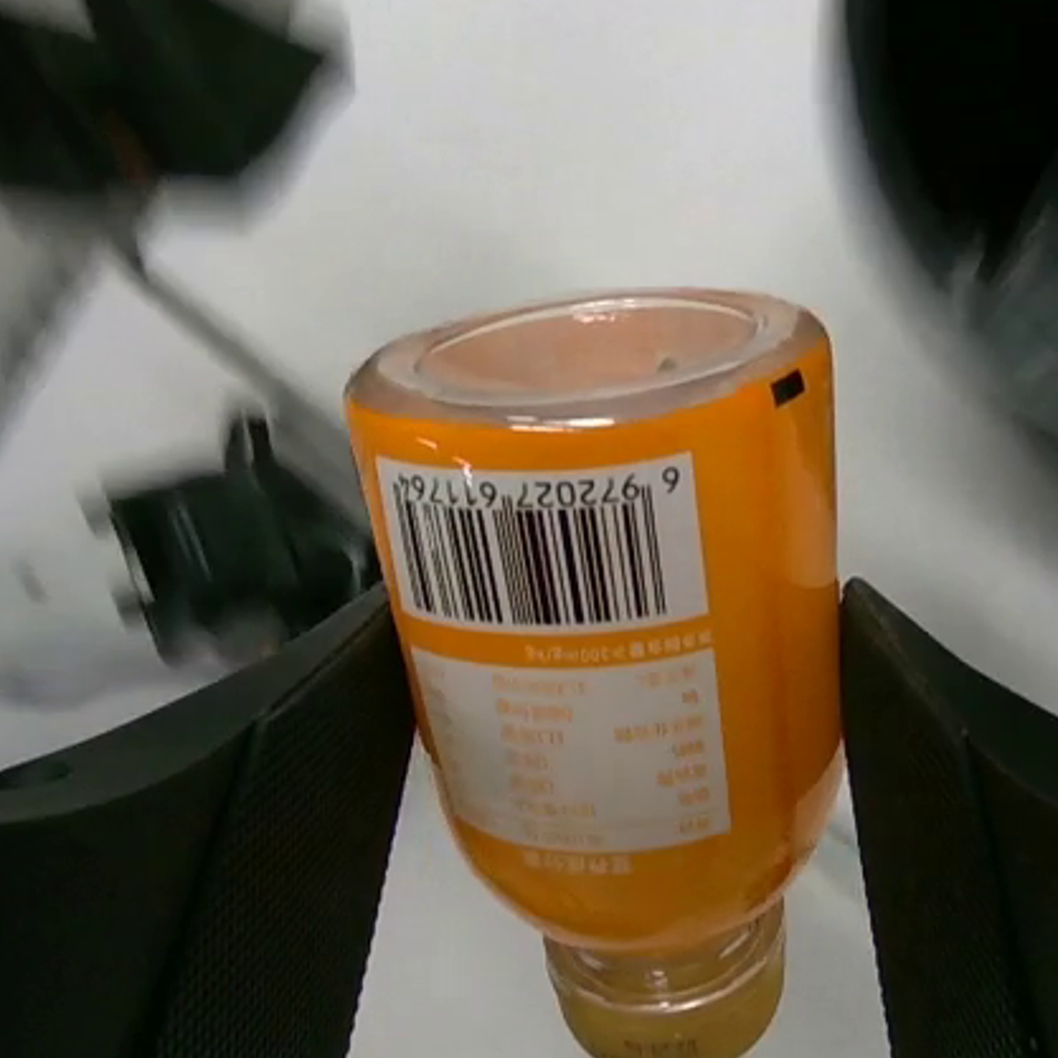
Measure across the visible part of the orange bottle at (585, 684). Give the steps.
Real size ≈ 5.3 cm
Edge pixels: (411, 689), (834, 678)
Size in the image = √((834 − 411)² + (689 − 678)²) = 423 px
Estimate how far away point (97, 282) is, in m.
0.68
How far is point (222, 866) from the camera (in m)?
0.08
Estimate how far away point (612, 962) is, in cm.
13.9
